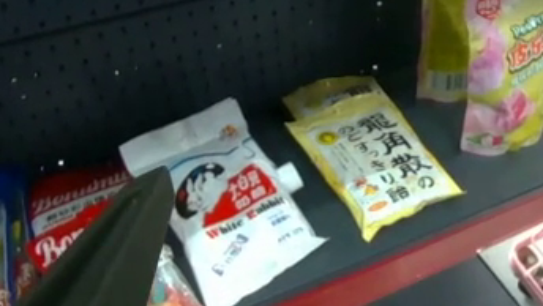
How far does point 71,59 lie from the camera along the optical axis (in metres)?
0.592

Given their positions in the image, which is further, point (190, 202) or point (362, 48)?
point (362, 48)

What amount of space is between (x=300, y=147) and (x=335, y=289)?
0.196 metres

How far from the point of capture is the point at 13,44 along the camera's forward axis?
22.17 inches

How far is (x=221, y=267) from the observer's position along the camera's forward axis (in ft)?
1.665

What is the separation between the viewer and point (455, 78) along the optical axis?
2.196 ft

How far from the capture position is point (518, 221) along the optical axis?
0.577 m

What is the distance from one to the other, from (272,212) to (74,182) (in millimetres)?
244

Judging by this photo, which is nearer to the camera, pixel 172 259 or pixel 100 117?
pixel 172 259

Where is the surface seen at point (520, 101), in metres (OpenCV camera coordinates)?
(0.285, -0.060, 0.577)

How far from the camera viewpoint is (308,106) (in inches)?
27.06

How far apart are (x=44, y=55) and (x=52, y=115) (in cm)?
7.3

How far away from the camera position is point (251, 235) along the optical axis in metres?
0.524

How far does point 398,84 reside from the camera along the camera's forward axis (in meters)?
0.726

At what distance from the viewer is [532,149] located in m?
0.625

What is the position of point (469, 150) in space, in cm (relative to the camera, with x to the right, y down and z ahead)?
(24.5, -0.3, 62.6)

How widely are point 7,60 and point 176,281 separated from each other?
0.283m

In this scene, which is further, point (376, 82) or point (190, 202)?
point (376, 82)

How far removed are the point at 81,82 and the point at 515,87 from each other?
482 mm

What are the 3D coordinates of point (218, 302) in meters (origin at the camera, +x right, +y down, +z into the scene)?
(-0.051, 0.144, 0.495)

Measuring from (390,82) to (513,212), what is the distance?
0.841ft
